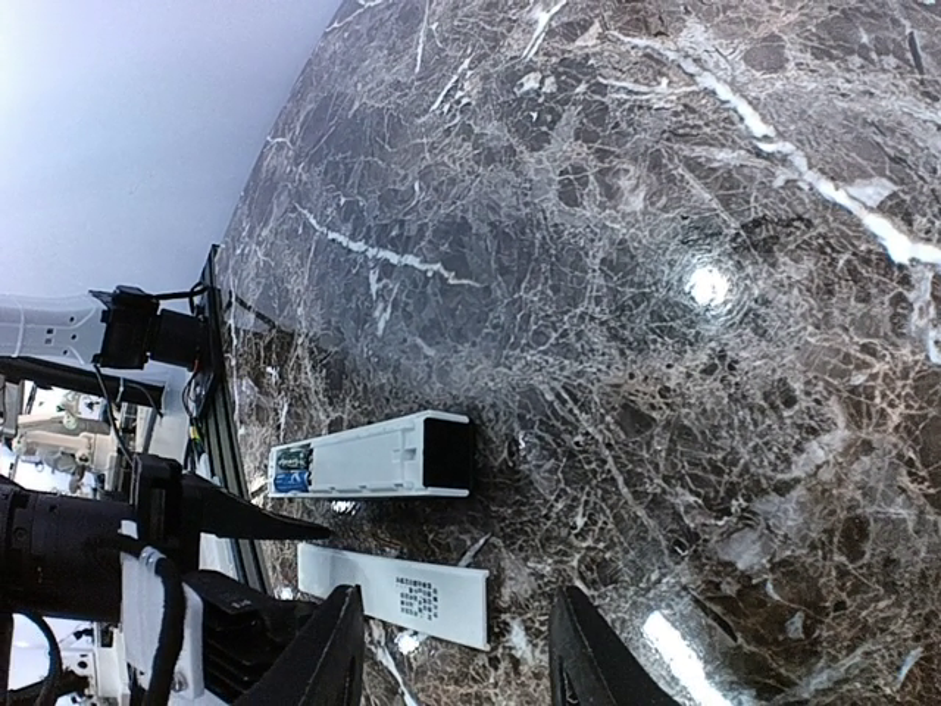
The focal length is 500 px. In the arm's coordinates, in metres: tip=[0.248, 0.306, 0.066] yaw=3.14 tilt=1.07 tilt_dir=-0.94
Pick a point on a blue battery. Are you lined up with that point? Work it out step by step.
Blue battery: at (296, 481)
Spot straight below the gripper: (607, 580)
Gap right in the picture ≈ -0.161 m
Gap up in the picture ≈ 0.038 m
Picture right, in the arm's axes = (cos(yaw), sin(yaw)) = (cos(3.14), sin(3.14)) = (-1.000, 0.002)
Picture up, in the arm's axes = (-sin(yaw), cos(yaw)) = (-0.002, -1.000)
Move = gap right · picture right + gap up · picture up = -0.161 · (-1.000, 0.002) + 0.038 · (-0.002, -1.000) = (0.161, -0.038) m
Goal = tip + move = (0.248, 0.306) + (0.161, -0.038) = (0.409, 0.268) m
Distance to move = √(0.161² + (-0.038)²) = 0.165 m
Lined up (within 0.02 m)? 0.165 ≥ 0.02, so no
